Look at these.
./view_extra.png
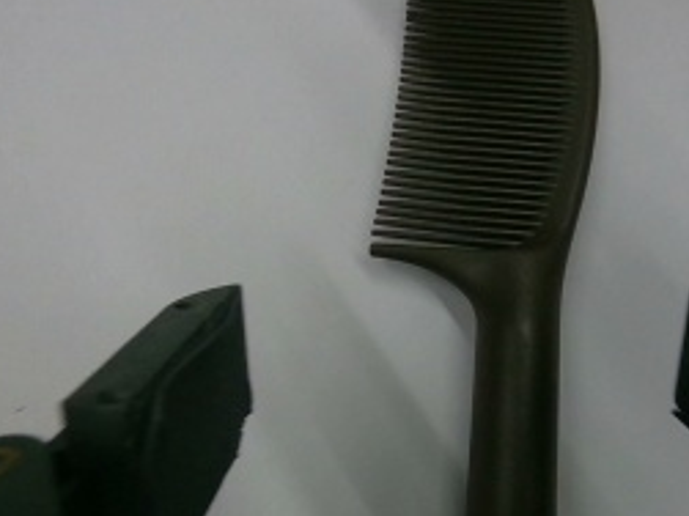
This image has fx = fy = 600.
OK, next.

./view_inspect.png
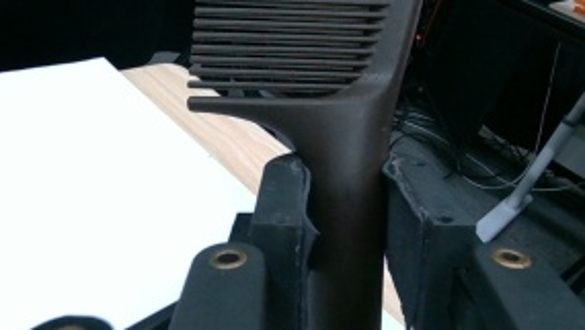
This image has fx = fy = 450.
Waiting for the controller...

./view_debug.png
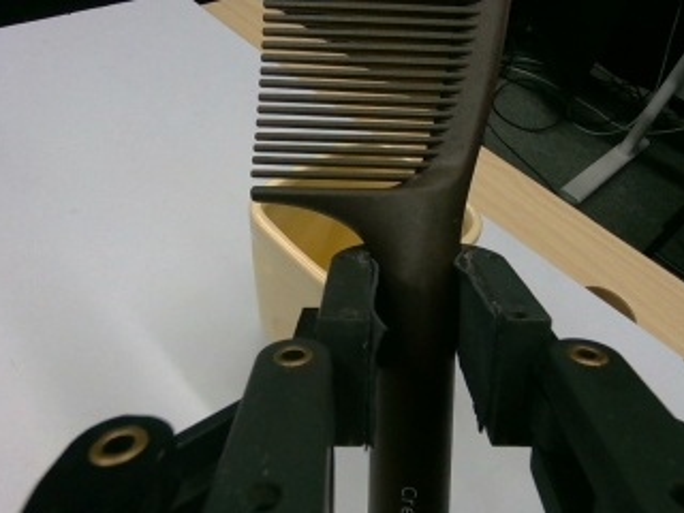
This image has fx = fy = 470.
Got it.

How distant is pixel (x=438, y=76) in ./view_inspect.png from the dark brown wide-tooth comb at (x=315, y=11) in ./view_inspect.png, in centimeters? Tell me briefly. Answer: approx 175.6 cm
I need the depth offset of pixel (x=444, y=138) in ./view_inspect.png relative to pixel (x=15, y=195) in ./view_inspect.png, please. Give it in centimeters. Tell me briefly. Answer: 151.0 cm behind.
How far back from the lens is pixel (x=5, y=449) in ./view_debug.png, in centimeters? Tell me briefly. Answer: About 23.1 cm from the camera.
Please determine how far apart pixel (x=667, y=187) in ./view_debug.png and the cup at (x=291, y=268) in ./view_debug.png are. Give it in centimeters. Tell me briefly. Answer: I get 163.8 cm.
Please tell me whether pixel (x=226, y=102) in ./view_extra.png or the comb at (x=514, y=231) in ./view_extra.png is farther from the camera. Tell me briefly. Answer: Pixel (x=226, y=102) in ./view_extra.png.
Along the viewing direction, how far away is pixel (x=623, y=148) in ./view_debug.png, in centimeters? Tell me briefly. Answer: It's about 144.8 cm away.
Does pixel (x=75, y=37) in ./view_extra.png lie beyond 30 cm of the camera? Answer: no
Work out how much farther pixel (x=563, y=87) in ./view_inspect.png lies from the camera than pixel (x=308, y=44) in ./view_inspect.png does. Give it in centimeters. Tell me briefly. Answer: 138.7 cm behind.
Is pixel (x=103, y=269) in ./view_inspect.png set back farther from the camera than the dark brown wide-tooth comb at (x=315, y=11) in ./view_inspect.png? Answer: yes
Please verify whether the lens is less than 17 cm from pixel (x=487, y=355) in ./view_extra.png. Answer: yes
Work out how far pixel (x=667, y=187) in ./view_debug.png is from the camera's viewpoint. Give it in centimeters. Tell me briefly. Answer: I'd estimate 141.0 cm.
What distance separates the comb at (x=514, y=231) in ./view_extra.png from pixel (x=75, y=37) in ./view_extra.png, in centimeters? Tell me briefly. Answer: Best guess: 12.1 cm.
